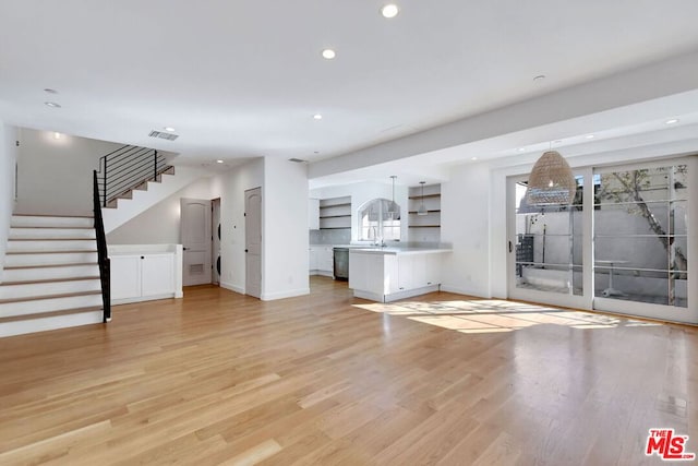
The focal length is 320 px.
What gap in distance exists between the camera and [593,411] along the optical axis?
228cm

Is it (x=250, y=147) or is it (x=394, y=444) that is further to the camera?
(x=250, y=147)

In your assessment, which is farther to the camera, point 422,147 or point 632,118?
point 422,147

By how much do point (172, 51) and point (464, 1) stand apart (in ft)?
7.33

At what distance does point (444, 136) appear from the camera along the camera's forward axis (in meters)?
4.39

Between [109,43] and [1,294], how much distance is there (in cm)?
408

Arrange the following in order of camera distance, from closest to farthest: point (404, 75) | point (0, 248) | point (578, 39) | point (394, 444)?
point (394, 444) < point (578, 39) < point (404, 75) < point (0, 248)

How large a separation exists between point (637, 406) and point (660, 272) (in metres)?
3.59

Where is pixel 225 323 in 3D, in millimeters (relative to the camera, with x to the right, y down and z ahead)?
(-1739, 1272, 4504)

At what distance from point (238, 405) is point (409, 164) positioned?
4335mm

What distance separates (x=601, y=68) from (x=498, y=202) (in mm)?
3634

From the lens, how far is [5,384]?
269 centimetres

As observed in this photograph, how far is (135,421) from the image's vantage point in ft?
7.06

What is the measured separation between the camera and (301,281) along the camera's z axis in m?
6.66

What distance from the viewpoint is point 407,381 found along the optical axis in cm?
275

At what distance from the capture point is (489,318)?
15.7 ft

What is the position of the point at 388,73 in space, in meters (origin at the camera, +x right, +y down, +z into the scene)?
(0.37, -1.48, 2.98)

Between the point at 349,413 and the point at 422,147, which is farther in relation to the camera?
the point at 422,147

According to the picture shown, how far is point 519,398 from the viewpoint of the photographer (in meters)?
2.46

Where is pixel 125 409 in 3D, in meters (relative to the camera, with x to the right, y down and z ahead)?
(-1.60, 1.27, 2.30)

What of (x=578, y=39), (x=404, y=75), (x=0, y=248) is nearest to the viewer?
(x=578, y=39)

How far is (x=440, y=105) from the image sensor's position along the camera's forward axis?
3.71m

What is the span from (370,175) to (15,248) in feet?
19.5
